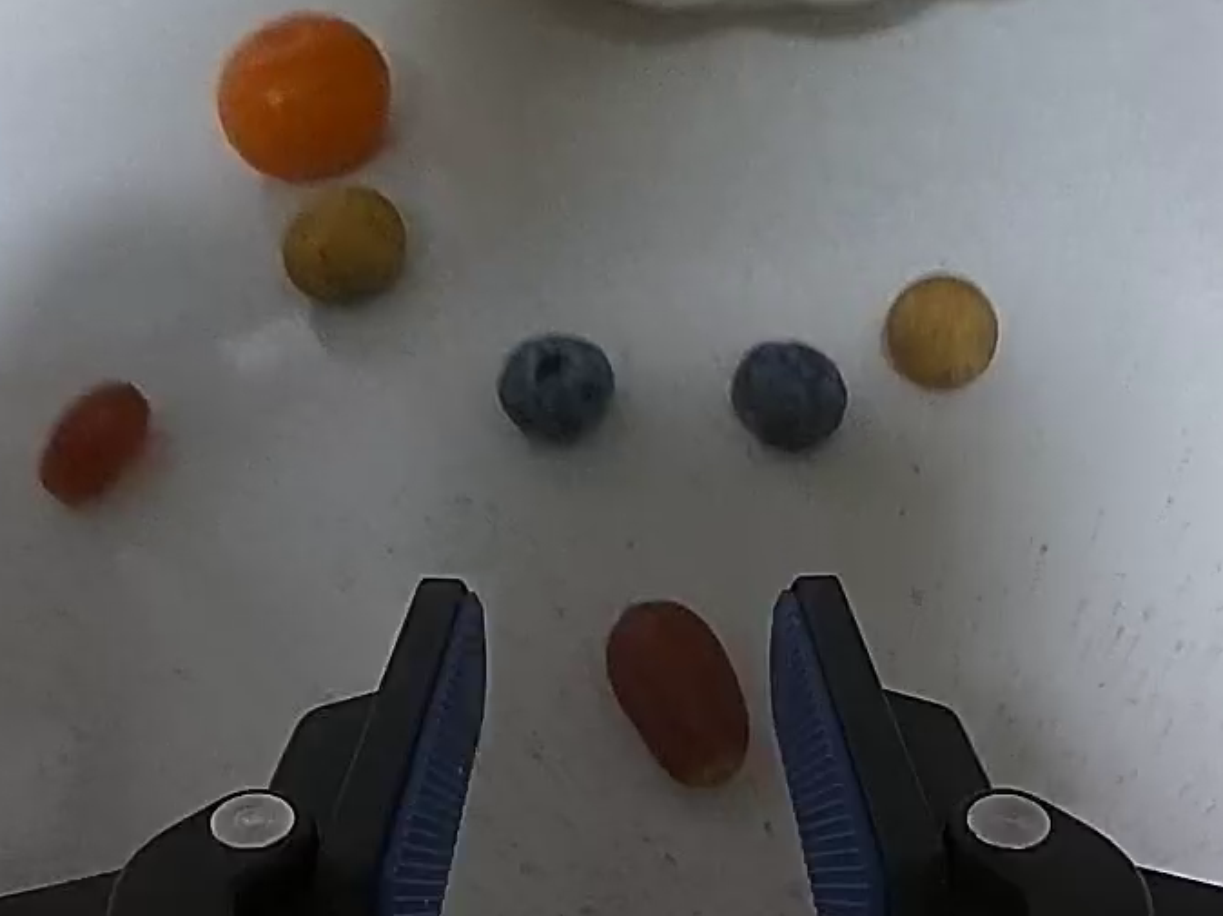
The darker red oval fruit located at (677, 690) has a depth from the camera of 16.9cm.
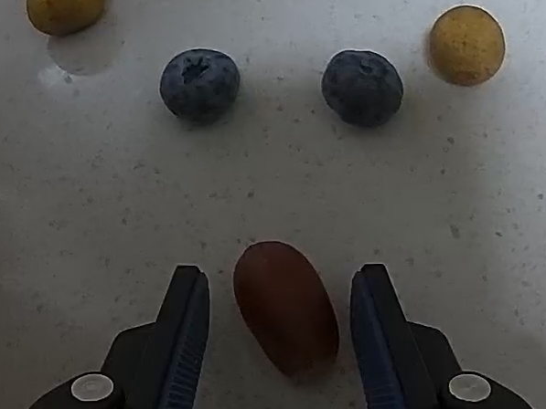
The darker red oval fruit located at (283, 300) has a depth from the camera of 11.6cm.
